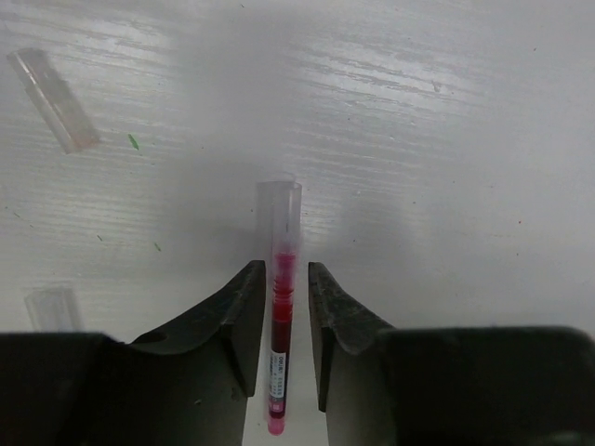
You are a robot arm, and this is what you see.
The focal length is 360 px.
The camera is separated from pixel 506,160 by 166mm.
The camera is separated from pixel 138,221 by 145mm.
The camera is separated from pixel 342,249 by 168mm.
